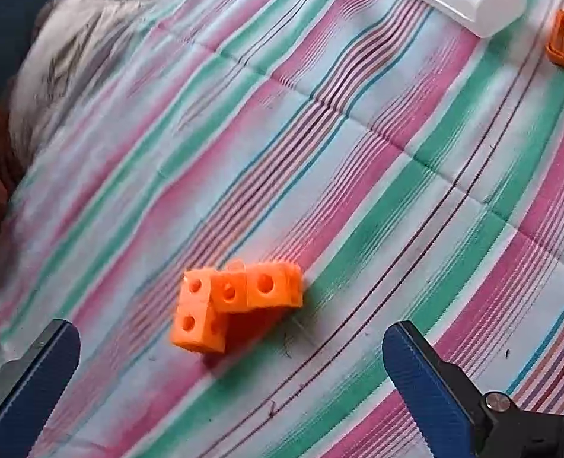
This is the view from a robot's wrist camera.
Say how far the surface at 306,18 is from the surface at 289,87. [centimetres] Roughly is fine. It's about 7 cm.
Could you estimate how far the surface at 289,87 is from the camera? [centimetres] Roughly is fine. It's 22 cm away.
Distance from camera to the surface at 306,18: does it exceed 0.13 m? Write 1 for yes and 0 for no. 1
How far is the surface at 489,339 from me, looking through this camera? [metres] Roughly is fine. The surface at 489,339 sits about 0.13 m away.
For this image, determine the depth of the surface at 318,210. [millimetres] It's about 186 mm away.
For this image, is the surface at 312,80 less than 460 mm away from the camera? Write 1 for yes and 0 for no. 1
